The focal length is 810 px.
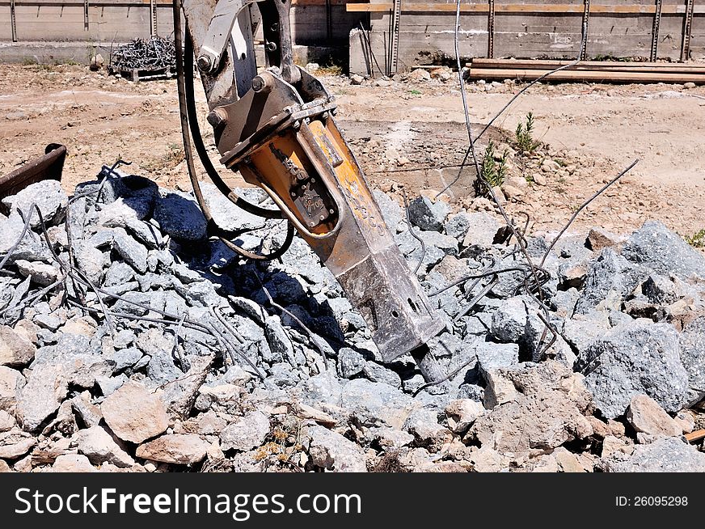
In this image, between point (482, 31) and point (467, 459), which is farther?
point (482, 31)

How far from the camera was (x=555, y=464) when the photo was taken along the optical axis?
3.47m

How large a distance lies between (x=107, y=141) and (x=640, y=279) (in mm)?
6782

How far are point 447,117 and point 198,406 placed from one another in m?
8.02

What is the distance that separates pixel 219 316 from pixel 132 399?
106 cm

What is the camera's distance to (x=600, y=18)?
13582 millimetres

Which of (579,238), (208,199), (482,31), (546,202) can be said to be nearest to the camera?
(208,199)

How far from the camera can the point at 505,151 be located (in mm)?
8944

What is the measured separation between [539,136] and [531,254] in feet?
16.6

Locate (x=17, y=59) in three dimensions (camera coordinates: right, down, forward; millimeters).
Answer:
(-6063, -3708, 14623)

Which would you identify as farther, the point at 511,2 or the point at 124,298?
the point at 511,2

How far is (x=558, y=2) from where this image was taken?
13.6 meters

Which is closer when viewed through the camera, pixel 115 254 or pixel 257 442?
pixel 257 442

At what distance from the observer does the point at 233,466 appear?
357 centimetres

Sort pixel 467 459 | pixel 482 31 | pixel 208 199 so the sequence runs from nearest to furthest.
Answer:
pixel 467 459 < pixel 208 199 < pixel 482 31

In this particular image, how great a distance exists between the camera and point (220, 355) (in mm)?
4313

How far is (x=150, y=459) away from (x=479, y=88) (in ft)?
34.8

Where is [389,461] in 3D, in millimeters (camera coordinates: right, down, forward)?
(161, 861, 3535)

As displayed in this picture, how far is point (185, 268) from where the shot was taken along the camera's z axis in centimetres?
492

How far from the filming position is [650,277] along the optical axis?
4.91m

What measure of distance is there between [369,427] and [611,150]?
6.90 meters

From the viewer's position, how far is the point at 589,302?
4920 mm
